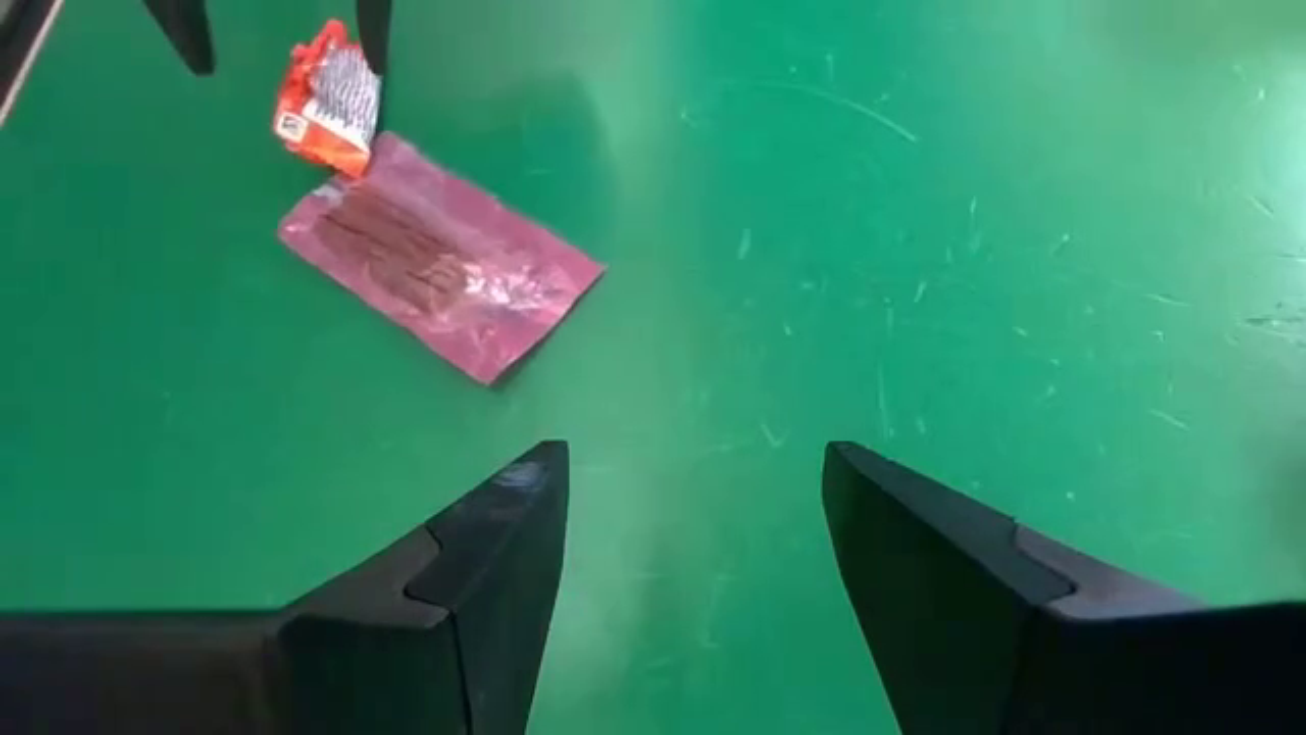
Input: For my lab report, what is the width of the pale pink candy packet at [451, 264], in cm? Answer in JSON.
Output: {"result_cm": 5.9}
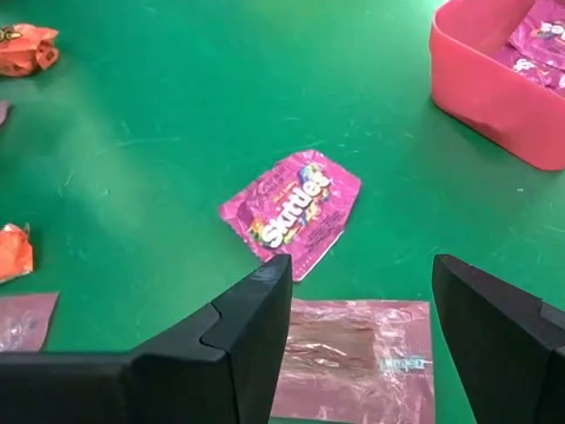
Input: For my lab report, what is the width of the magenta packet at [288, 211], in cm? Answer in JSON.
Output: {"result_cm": 7.9}
